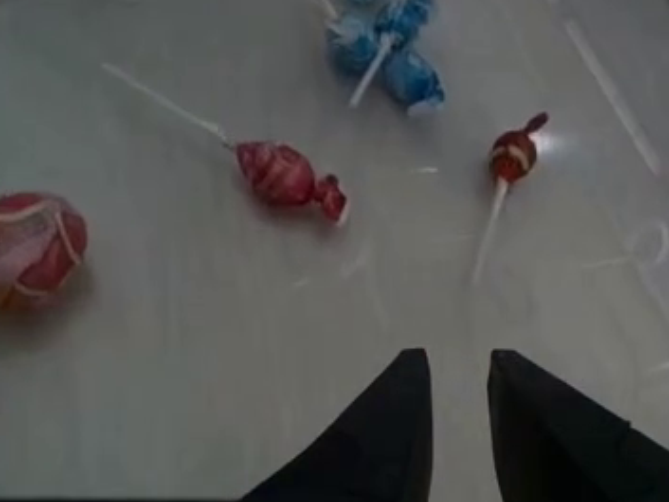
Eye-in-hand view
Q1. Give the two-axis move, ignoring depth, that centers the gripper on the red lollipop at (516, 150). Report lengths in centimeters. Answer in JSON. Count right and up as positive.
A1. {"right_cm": 3.4, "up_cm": 1.3}

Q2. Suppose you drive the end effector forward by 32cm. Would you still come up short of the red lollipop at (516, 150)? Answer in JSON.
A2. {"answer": false}

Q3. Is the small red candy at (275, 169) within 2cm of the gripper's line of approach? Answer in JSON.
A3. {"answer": false}

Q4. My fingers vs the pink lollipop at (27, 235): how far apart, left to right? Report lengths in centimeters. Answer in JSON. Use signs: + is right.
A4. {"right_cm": -10.6}

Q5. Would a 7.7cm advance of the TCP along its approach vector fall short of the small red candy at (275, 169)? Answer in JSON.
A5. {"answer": true}

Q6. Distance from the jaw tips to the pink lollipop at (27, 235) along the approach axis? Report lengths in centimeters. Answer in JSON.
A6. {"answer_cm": 5.1}

